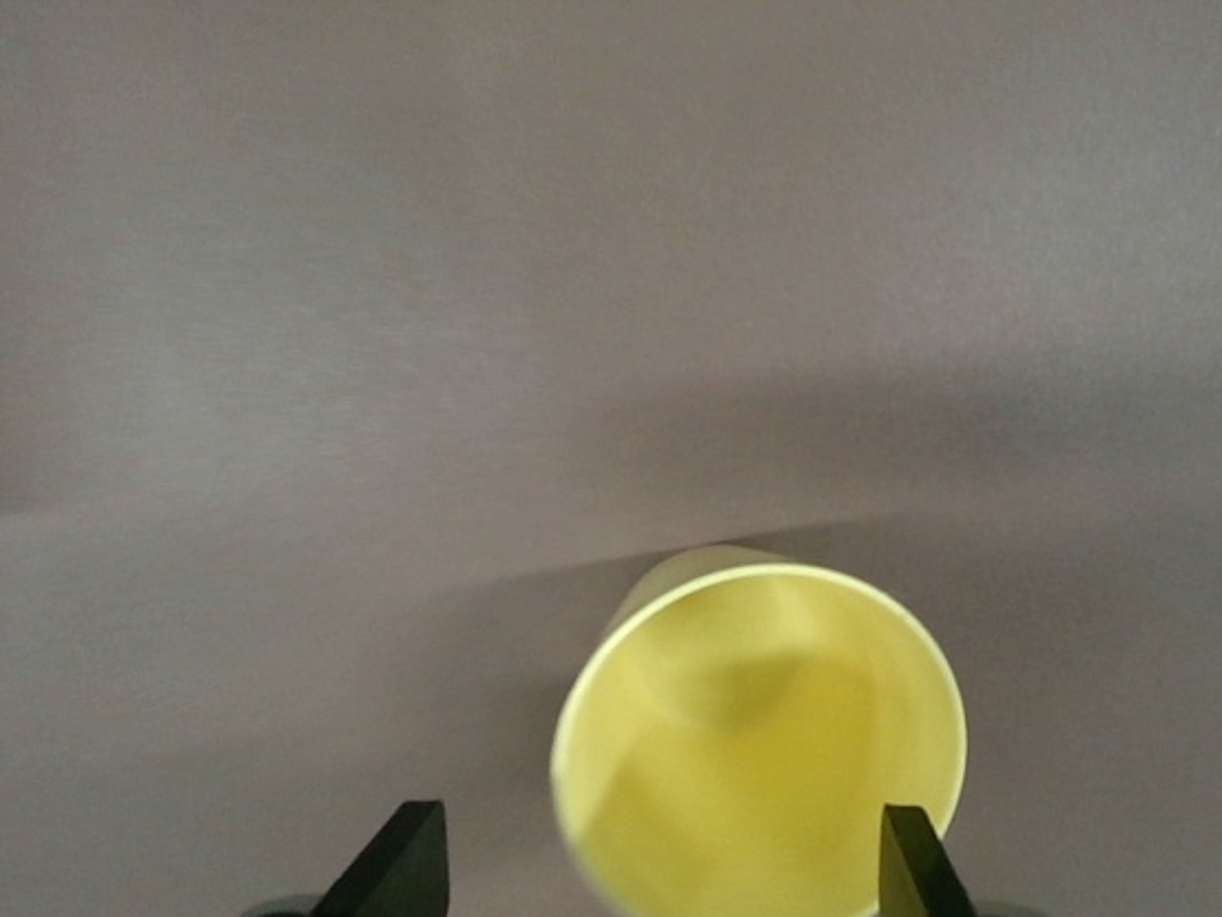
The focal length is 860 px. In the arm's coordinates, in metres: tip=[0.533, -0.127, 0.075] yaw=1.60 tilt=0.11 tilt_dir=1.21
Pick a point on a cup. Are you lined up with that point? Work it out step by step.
Cup: pixel (762, 754)
Going straight down, the gripper lands at: (661, 865)
Gap right in the image ≈ 0.028 m
Gap up in the image ≈ -0.001 m
Image right, in the arm's axes = (cos(yaw), sin(yaw)) = (cos(1.60), sin(1.60)) = (-0.029, 1.000)
Image up, in the arm's axes = (-sin(yaw), cos(yaw)) = (-1.000, -0.029)
Move = gap right × image right + gap up × image up = 0.028 × (-0.029, 1.000) + (-0.001) × (-1.000, -0.029) = (0.000, 0.028) m
Goal = tip + move = (0.533, -0.127) + (0.000, 0.028) = (0.533, -0.099) m
Length of the move = √(0.000² + 0.028²) = 0.028 m
Lined up (within 0.02 m)? 0.028 ≥ 0.02, so no
